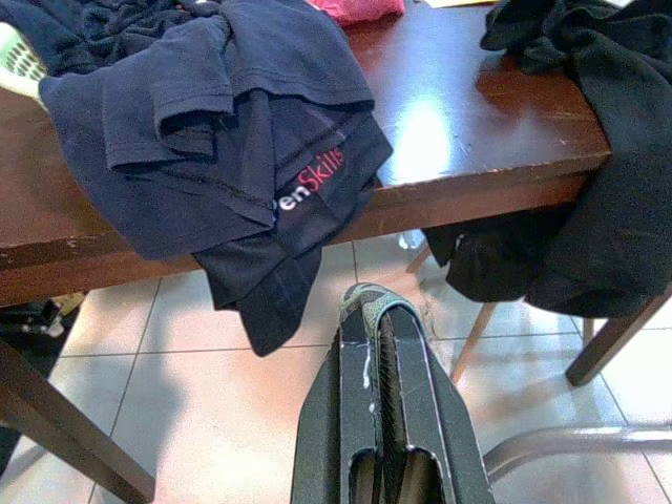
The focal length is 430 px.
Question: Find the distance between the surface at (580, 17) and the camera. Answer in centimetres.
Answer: 49.0 centimeters

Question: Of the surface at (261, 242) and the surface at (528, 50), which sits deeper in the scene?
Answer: the surface at (528, 50)

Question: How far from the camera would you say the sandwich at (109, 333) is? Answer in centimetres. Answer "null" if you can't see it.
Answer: null

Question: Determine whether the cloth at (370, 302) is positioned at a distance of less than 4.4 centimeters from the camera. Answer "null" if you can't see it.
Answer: no

